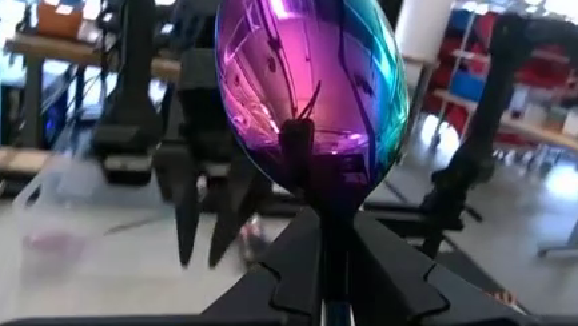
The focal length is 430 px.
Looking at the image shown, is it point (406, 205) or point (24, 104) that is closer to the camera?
point (406, 205)

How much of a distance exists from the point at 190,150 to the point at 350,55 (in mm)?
244

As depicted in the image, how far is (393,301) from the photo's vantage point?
0.217ft

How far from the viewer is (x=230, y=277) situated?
0.57 meters

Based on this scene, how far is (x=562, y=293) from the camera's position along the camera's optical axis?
9.231ft

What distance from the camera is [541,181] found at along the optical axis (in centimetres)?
501.3

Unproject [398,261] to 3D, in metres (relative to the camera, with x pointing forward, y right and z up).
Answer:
(0.076, 0.019, -0.017)

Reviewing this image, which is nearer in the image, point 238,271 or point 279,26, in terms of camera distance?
point 279,26

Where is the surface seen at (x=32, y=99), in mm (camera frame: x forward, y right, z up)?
(1740, -1035, 256)

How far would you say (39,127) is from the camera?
5.904 ft

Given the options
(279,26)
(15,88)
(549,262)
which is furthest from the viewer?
(549,262)

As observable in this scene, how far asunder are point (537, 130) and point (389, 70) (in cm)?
379.3

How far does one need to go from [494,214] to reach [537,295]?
4.067ft

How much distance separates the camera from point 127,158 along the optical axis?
331 millimetres

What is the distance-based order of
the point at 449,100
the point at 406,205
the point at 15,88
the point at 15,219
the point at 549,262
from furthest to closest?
the point at 449,100 > the point at 549,262 > the point at 15,88 > the point at 406,205 > the point at 15,219

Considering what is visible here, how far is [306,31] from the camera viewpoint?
0.10 m

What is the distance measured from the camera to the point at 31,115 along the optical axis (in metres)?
1.76

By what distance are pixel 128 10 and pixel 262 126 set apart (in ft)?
1.78

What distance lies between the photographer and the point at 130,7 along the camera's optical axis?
563 mm

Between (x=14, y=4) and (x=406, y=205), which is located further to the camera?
(x=14, y=4)

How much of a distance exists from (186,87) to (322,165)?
24.1 centimetres

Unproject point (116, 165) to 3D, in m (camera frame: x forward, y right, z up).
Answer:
(0.333, -0.132, -0.001)

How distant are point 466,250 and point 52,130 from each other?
2.76 metres
